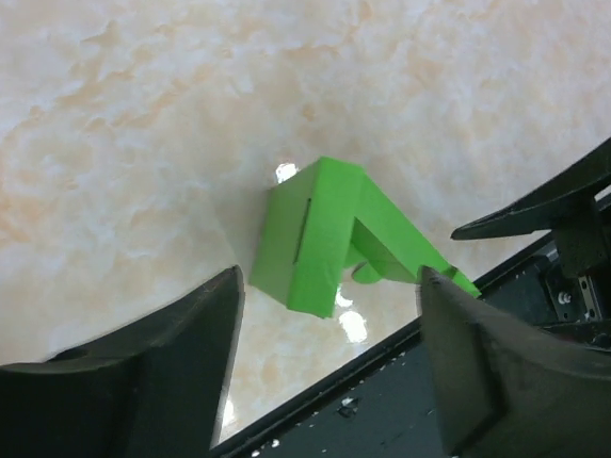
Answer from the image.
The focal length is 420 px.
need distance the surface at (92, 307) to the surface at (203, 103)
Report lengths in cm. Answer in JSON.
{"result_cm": 16.6}
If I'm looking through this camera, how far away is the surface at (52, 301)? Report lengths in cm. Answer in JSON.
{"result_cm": 28.3}
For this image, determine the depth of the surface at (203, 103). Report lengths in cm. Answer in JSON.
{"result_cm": 31.8}
